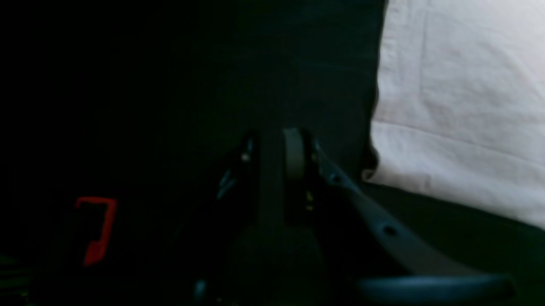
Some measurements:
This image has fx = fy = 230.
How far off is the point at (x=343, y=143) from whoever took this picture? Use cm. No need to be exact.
Somewhere near 22 cm.
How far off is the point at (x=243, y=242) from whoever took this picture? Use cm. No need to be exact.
Somewhere near 19 cm.
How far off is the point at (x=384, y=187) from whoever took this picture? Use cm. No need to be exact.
Somewhere near 22 cm.
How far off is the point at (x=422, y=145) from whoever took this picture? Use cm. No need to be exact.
Somewhere near 23 cm.
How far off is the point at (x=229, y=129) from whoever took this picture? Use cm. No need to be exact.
Somewhere near 22 cm.
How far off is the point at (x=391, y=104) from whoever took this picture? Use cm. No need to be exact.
Somewhere near 24 cm.
